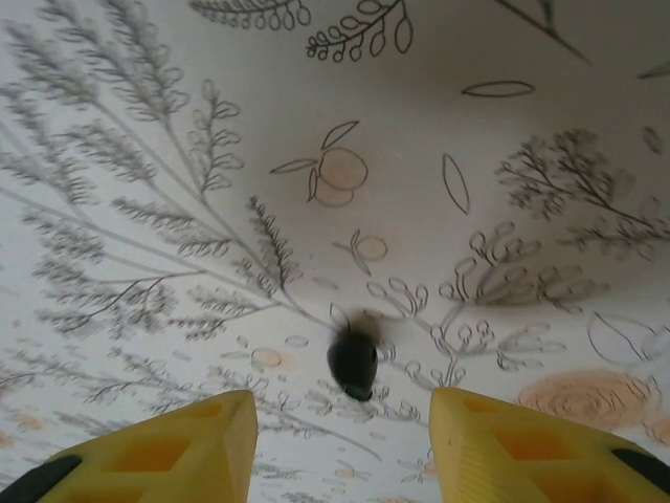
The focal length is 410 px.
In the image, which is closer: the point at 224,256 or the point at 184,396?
the point at 224,256

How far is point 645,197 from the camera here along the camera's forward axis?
7.6 centimetres

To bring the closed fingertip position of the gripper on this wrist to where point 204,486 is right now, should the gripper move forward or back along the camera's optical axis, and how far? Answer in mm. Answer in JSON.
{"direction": "back", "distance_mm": 33}

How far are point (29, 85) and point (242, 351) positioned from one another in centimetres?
8.3

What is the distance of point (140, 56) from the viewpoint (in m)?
0.067

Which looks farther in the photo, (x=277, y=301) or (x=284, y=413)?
(x=284, y=413)

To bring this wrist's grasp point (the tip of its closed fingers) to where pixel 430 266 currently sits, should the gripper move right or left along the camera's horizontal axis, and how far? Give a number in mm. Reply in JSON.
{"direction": "right", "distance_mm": 20}

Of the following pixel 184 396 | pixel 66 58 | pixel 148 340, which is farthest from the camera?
pixel 184 396

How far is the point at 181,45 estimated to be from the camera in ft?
0.215

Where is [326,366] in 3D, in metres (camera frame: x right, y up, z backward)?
(-0.004, -0.035, -0.124)

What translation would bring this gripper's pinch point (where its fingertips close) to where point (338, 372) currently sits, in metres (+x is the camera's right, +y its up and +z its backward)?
(-0.001, 0.004, -0.013)

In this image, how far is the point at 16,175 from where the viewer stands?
87 mm

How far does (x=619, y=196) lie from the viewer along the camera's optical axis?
7.6 centimetres

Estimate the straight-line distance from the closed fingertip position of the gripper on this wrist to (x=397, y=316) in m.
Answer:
0.026

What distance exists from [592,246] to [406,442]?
104 mm

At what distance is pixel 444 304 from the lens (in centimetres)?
10.0

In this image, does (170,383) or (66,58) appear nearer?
(66,58)

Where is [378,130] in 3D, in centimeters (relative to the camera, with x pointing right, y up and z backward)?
(0.7, 2.1, -7.2)

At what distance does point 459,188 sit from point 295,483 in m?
0.174

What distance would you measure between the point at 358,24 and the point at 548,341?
8.9 centimetres

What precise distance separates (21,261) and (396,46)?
10.6 cm

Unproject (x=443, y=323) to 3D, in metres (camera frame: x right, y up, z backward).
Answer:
(0.027, -0.018, -0.105)

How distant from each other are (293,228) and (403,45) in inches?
1.67

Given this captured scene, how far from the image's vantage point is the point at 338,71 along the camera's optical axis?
0.217 ft

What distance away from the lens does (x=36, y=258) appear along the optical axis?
0.340 feet

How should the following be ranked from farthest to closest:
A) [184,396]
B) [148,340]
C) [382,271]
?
1. [184,396]
2. [148,340]
3. [382,271]

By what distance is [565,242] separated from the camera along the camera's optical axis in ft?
0.276
